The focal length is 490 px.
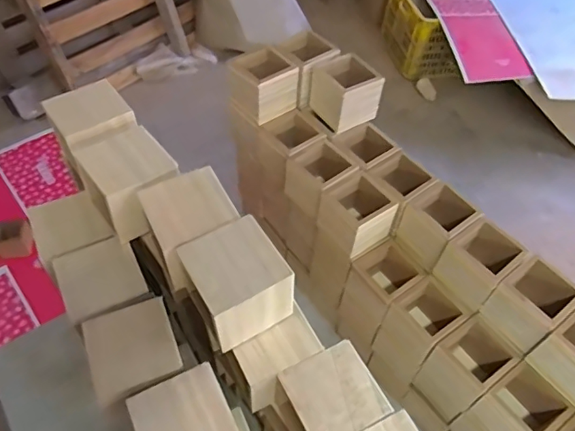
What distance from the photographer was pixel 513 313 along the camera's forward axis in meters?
0.731

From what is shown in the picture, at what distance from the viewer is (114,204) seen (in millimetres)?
556

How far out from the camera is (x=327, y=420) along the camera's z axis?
0.494m

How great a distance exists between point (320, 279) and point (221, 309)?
1.725 feet

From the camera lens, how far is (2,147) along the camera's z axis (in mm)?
2023

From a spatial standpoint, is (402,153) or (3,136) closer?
(402,153)

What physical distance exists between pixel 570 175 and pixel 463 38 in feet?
2.514

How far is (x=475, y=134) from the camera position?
2.281m

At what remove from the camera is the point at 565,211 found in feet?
6.789

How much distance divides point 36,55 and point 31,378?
1.581 meters

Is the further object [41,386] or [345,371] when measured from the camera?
[41,386]

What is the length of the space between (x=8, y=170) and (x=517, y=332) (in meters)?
1.903

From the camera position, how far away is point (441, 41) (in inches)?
91.54

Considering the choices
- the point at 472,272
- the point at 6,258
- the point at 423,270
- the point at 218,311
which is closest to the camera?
the point at 218,311

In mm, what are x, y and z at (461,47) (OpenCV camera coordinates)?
(772, -746, 2187)

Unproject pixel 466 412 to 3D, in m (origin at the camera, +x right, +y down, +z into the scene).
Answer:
(0.285, 0.315, 0.788)

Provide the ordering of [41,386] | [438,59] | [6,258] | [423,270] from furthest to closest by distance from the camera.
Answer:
[438,59] → [6,258] → [41,386] → [423,270]

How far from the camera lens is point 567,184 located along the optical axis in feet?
6.987

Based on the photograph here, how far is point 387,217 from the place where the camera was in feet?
2.673

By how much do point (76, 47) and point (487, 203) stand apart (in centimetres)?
183.1

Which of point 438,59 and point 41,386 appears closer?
point 41,386

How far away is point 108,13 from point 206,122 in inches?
26.94

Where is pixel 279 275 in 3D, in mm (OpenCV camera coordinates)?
(-8, 60, 491)
